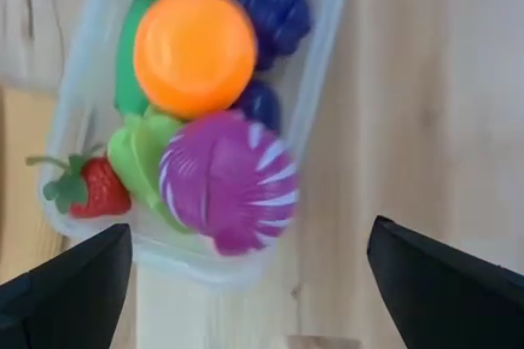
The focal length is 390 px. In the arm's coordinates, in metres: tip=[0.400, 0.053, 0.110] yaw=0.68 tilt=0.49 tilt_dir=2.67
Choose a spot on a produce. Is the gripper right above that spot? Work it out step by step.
Produce: pixel (227, 168)
Where the gripper would land: (259, 232)
Error right in the picture: about -0.010 m
Error up in the picture: about 0.022 m
Picture right, in the arm's axes = (cos(yaw), sin(yaw)) = (cos(0.68), sin(0.68)) = (0.778, 0.629)
Picture up, in the arm's axes = (-sin(yaw), cos(yaw)) = (-0.629, 0.778)
Move = error right * picture right + error up * picture up = -0.010 * (0.778, 0.629) + 0.022 * (-0.629, 0.778) = (-0.022, 0.011) m
Goal = tip + move = (0.400, 0.053) + (-0.022, 0.011) = (0.378, 0.064) m
Length of the move = sqrt((-0.022)^2 + 0.011^2) = 0.025 m
Lined up (within 0.02 m)? 0.025 >= 0.02, so no
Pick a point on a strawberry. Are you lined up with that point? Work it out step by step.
Strawberry: pixel (88, 192)
Where the gripper would land: (259, 232)
Error right in the picture: about -0.084 m
Error up in the picture: about 0.017 m
Picture right, in the arm's axes = (cos(yaw), sin(yaw)) = (cos(0.68), sin(0.68)) = (0.778, 0.629)
Picture up, in the arm's axes = (-sin(yaw), cos(yaw)) = (-0.629, 0.778)
Move = error right * picture right + error up * picture up = -0.084 * (0.778, 0.629) + 0.017 * (-0.629, 0.778) = (-0.076, -0.040) m
Goal = tip + move = (0.400, 0.053) + (-0.076, -0.040) = (0.324, 0.013) m
Length of the move = sqrt((-0.076)^2 + (-0.040)^2) = 0.086 m
Lined up (within 0.02 m)? 0.086 >= 0.02, so no
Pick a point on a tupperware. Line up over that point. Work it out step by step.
Tupperware: pixel (179, 252)
Where the gripper would land: (259, 232)
Error right in the picture: about -0.058 m
Error up in the picture: about -0.017 m
Picture right, in the arm's axes = (cos(yaw), sin(yaw)) = (cos(0.68), sin(0.68)) = (0.778, 0.629)
Picture up, in the arm's axes = (-sin(yaw), cos(yaw)) = (-0.629, 0.778)
Move = error right * picture right + error up * picture up = -0.058 * (0.778, 0.629) + (-0.017) * (-0.629, 0.778) = (-0.034, -0.050) m
Goal = tip + move = (0.400, 0.053) + (-0.034, -0.050) = (0.366, 0.003) m
Length of the move = sqrt((-0.034)^2 + (-0.050)^2) = 0.060 m
Lined up already (within 0.02 m)? 0.060 >= 0.02, so no
